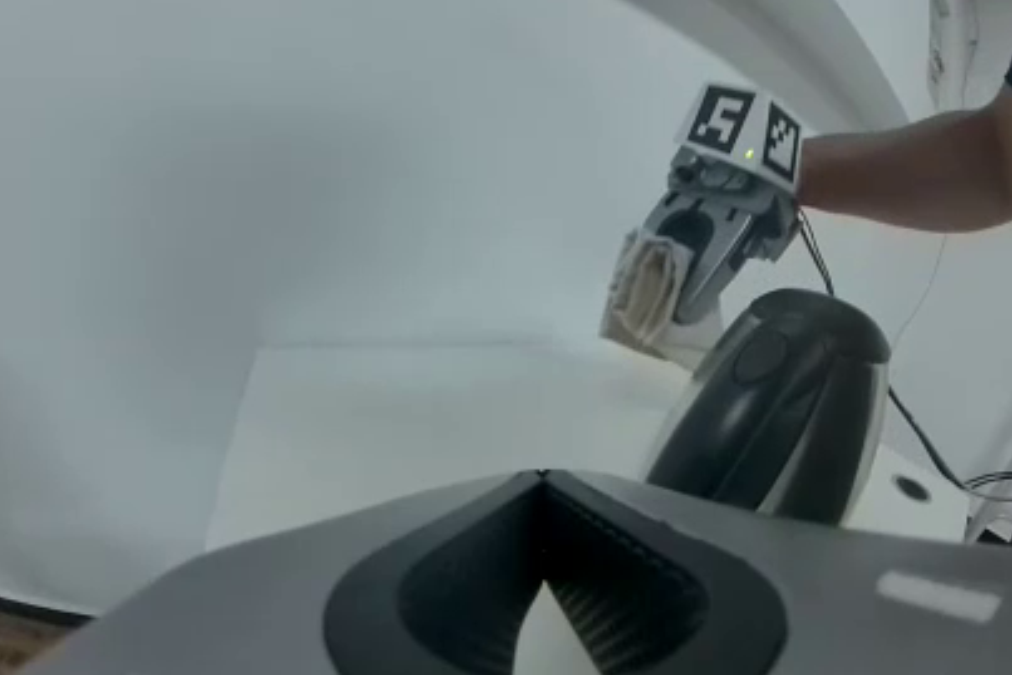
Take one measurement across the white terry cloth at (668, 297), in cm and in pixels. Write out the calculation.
Physical span ≈ 8.5 cm
Opposite edges: (648, 355), (686, 249)
Span in the image = √((686 − 648)² + (355 − 249)²) = 113 px
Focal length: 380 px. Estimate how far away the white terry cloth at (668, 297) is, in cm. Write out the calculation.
Depth = focal length × physical span / span in the image = 380 × 8.5 / 113 = 28.6 cm
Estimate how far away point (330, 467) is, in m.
0.279
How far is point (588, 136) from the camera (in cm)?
51.8
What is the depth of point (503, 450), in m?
0.356
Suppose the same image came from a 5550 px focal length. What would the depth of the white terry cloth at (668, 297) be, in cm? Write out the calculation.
Depth = focal length × physical span / span in the image = 5550 × 8.5 / 113 = 417.5 cm
